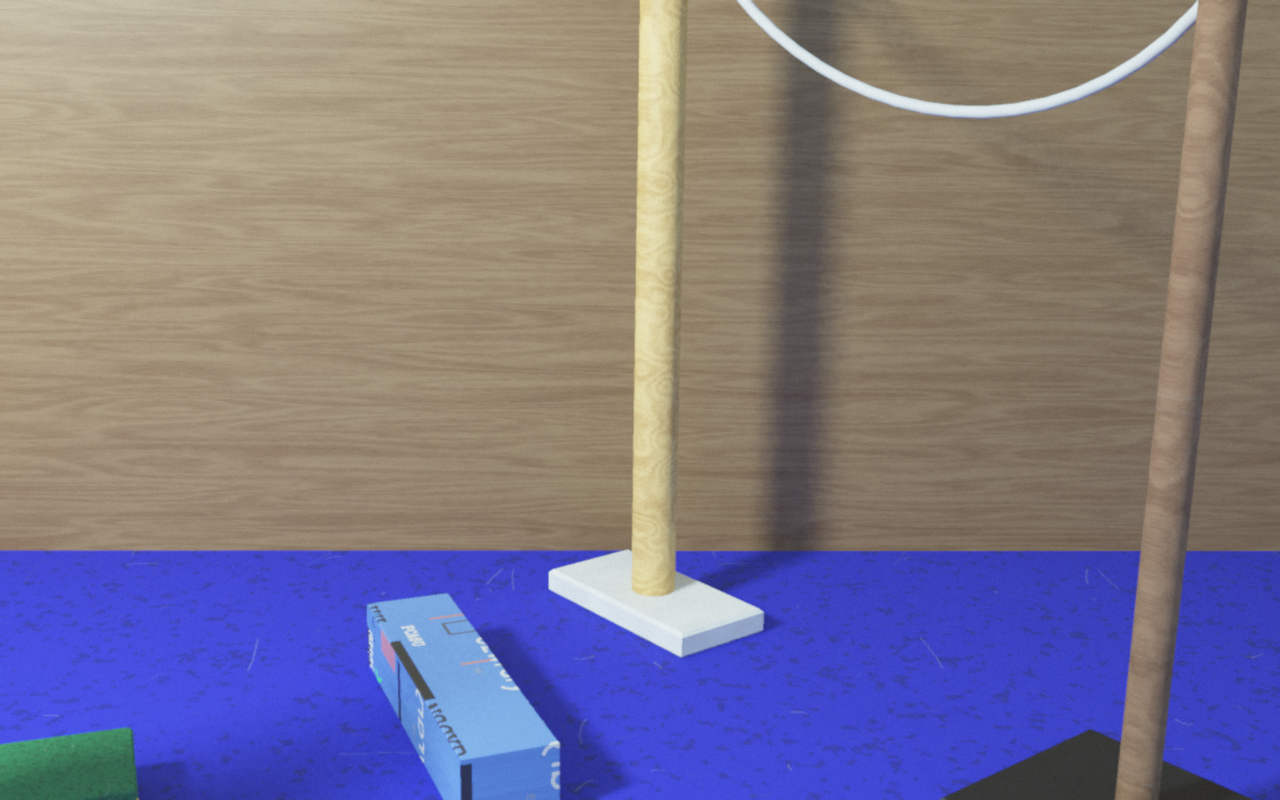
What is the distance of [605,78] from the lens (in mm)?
943

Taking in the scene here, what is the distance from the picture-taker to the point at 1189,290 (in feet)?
1.97

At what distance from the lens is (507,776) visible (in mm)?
677

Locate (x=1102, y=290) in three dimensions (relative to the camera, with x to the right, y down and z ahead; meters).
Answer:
(0.297, -0.070, 0.989)

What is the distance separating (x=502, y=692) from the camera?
72.9 centimetres

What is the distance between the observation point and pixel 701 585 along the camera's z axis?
3.027 feet

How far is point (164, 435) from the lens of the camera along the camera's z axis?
989mm

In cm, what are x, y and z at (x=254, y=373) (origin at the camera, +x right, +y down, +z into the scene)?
(-24.6, -1.7, 98.1)

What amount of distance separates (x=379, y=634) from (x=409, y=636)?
2.4cm

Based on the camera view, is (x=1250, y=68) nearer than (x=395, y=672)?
No

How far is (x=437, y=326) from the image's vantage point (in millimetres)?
978

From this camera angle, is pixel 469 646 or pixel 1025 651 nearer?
pixel 469 646

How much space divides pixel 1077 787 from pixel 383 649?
13.80 inches

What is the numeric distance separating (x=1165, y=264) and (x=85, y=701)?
0.70 meters

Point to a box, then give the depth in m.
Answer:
(460, 703), 0.717 m

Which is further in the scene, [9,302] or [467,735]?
[9,302]

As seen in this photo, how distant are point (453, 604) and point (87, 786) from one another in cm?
23.1

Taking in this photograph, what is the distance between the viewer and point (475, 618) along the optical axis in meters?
0.91
